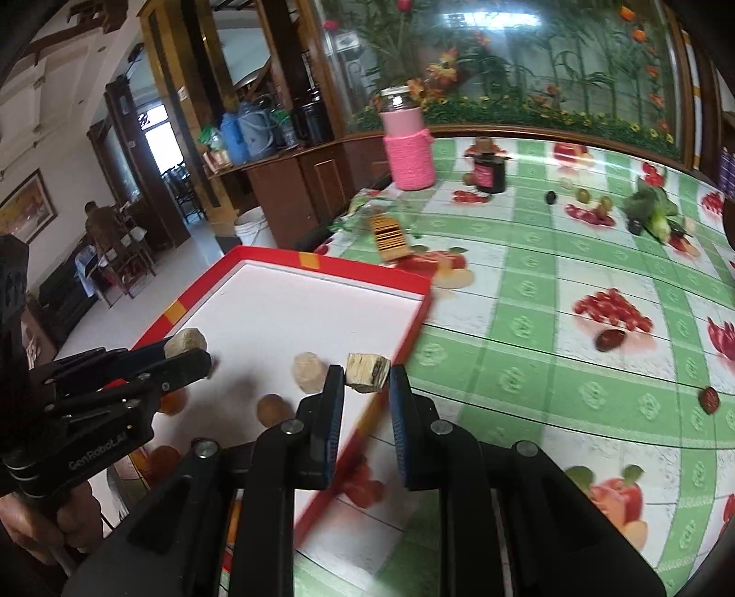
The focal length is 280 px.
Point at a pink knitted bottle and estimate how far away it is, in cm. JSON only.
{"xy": [407, 139], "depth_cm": 39.6}
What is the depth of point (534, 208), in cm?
34.4
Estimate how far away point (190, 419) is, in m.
0.193
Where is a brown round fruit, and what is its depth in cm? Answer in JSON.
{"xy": [274, 409], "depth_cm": 17.1}
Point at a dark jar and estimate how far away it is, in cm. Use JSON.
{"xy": [488, 164], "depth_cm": 37.4}
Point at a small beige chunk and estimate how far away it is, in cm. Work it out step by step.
Location: (307, 369)
Endpoints: (303, 391), (314, 353)
Size in pixels = sqrt((314 - 303)^2 + (391 - 353)^2) = 40 px
Actual size ≈ 2.8 cm
Depth = focal length * actual size / size in pixels = 280 * 2.8 / 40 = 19.6 cm
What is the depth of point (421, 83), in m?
0.944
